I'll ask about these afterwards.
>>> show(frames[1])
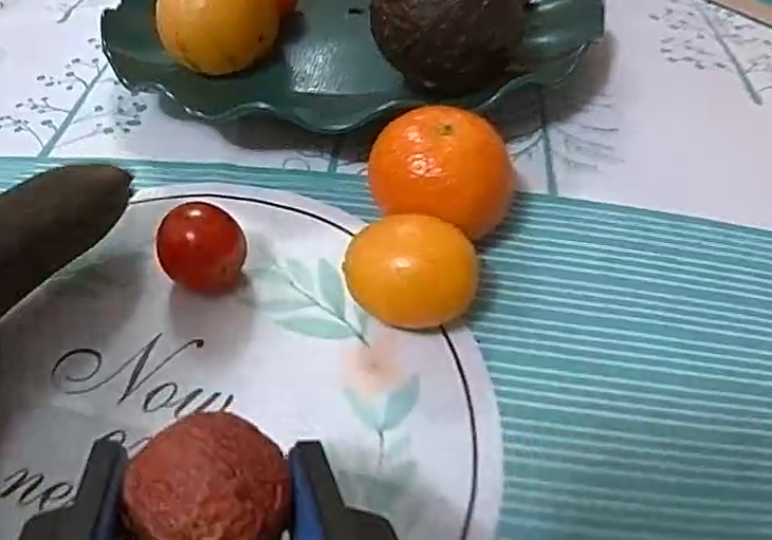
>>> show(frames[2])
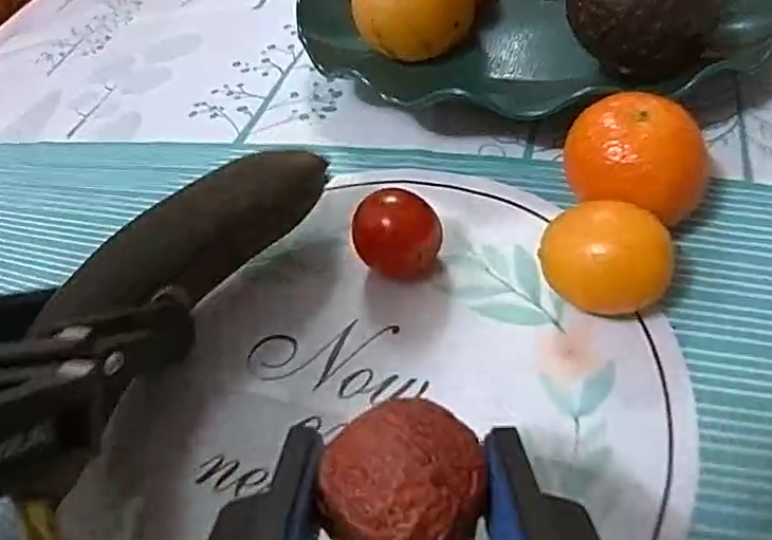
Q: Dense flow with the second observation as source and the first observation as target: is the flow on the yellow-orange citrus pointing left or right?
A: left
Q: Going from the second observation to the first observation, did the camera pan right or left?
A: right
